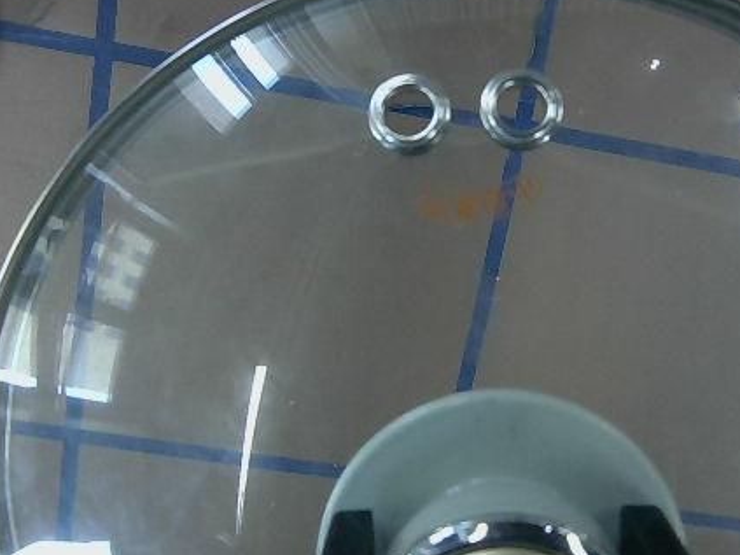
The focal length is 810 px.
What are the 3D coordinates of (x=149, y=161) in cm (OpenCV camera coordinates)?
(-5.6, -2.9, 21.0)

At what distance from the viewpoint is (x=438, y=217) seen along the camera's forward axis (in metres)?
0.461

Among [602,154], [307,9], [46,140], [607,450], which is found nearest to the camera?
[607,450]

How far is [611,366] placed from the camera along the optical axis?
1.560ft

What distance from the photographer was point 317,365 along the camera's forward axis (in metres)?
0.419

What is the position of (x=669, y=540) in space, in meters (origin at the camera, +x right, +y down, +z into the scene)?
(0.052, 0.045, 0.137)

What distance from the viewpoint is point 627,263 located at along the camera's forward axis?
0.459 meters

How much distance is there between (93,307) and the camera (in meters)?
0.223

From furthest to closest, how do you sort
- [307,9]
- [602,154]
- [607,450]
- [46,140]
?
1. [46,140]
2. [602,154]
3. [307,9]
4. [607,450]

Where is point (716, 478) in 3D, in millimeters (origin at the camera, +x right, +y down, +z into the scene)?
(210, 123, 480)

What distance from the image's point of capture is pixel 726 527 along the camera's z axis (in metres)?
0.485

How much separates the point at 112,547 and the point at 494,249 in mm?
293

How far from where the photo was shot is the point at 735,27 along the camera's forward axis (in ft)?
0.582

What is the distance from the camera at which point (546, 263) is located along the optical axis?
0.475m

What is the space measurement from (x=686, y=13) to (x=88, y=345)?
6.89 inches

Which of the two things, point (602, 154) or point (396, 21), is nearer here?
point (396, 21)

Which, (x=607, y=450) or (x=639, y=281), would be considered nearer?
(x=607, y=450)

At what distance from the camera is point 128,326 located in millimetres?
234

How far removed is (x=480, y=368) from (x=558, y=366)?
0.158ft

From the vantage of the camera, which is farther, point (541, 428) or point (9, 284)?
point (9, 284)

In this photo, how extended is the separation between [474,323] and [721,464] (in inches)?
6.73

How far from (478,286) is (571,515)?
1.137 ft
